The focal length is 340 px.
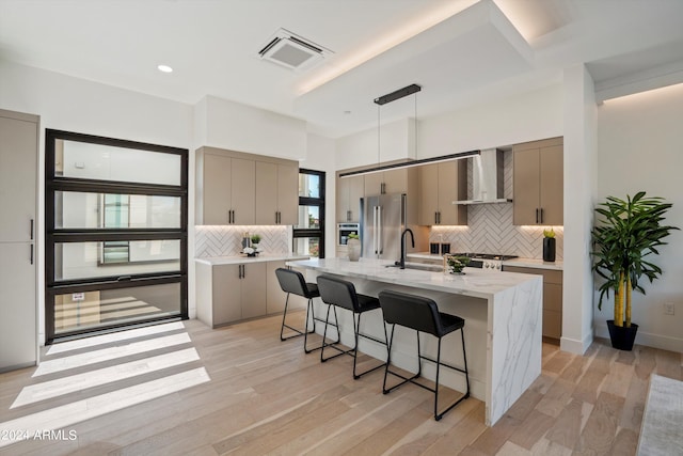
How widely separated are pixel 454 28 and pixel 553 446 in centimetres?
306

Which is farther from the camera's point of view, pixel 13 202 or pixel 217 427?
pixel 13 202

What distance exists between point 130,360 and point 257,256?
210cm

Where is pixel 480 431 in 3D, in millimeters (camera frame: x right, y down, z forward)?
(927, 1357, 2260)

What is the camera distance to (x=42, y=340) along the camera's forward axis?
384 centimetres

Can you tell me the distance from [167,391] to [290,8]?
326 centimetres

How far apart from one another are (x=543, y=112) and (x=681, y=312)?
2.65 metres

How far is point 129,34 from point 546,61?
4.07 meters

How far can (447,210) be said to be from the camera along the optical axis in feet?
16.8

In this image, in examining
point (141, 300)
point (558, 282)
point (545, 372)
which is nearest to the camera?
point (545, 372)

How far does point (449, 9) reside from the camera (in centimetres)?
272

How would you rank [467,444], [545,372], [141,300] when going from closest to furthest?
[467,444] < [545,372] < [141,300]

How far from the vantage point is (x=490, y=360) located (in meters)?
2.34

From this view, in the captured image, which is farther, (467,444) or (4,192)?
(4,192)

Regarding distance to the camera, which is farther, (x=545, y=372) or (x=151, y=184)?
(x=151, y=184)

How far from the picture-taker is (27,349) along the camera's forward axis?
322 centimetres

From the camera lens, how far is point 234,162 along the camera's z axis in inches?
193

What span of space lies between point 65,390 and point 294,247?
3.83 metres

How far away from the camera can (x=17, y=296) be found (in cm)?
317

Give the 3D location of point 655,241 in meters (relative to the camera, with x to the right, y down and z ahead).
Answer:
(3.37, 0.15, 3.64)

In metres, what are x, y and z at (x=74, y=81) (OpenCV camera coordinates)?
(-3.10, -1.70, 3.94)

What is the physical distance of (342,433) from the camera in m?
2.26

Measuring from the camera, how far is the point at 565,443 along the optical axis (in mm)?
2131
